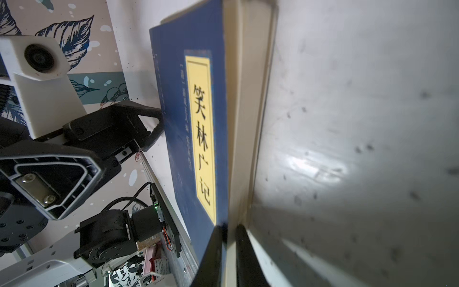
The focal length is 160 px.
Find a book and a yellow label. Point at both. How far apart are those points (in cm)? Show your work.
Book: pixel (212, 43), depth ~ 6.2 cm
Yellow label: pixel (198, 64), depth ~ 7.6 cm
Difference in the image plane ~ 0.8 cm
Depth difference = 7.6 - 6.2 = 1.4 cm
Total distance = sqrt(difference in the image plane**2 + depth difference**2) = sqrt(0.8**2 + 1.4**2) = 1.6 cm
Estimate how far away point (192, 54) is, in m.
0.079
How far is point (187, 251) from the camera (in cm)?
28.2
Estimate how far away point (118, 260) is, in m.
0.312
